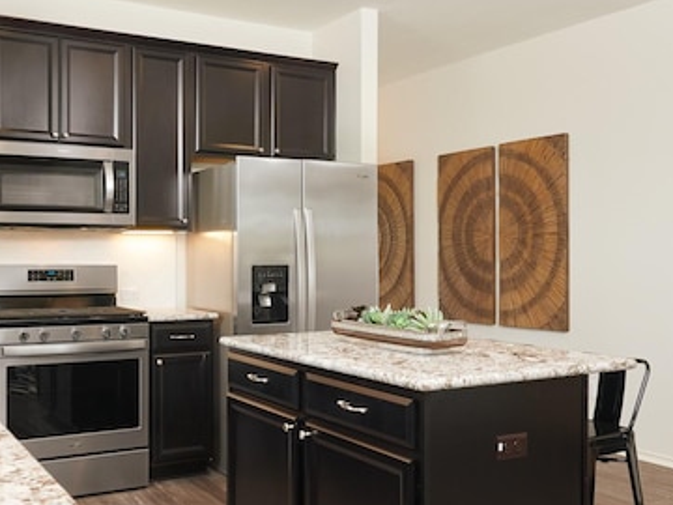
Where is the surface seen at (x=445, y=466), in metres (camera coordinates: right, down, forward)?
(0.29, 0.57, 2.14)

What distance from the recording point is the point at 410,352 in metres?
2.62

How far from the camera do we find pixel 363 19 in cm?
496

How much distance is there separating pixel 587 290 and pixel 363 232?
1.54m

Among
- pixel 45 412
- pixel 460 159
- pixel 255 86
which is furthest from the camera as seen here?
pixel 460 159

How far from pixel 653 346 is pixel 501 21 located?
7.21 ft

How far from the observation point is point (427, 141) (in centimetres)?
644

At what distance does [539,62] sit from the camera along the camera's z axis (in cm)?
557

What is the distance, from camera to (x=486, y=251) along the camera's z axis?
5.84m

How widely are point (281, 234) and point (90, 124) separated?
1203 millimetres

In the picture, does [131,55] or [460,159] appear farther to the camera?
[460,159]

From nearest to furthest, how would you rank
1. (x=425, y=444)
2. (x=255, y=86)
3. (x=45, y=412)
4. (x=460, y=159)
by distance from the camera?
1. (x=425, y=444)
2. (x=45, y=412)
3. (x=255, y=86)
4. (x=460, y=159)

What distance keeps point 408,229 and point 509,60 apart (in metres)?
1.52

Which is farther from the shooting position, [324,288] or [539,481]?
[324,288]

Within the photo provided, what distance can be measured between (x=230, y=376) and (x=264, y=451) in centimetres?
37

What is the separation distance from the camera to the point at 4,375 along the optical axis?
380 centimetres

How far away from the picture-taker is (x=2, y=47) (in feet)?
13.4

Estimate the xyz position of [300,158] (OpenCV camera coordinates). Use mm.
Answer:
(-233, -588, 5029)

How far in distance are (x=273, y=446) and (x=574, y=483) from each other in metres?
0.98

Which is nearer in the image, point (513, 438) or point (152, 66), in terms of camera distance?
point (513, 438)

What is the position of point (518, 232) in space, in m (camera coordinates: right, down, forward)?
(1.23, -0.13, 5.62)

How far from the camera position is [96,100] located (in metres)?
4.33

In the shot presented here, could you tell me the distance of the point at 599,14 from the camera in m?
5.12
